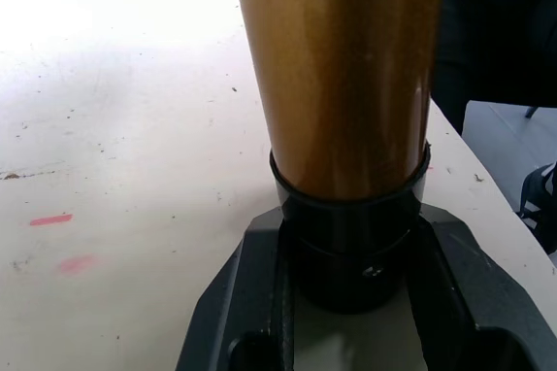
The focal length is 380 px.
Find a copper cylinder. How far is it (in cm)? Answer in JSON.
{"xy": [364, 92], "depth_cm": 5.5}
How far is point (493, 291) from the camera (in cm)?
6.2
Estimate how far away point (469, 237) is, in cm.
7.2
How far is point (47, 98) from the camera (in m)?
0.160
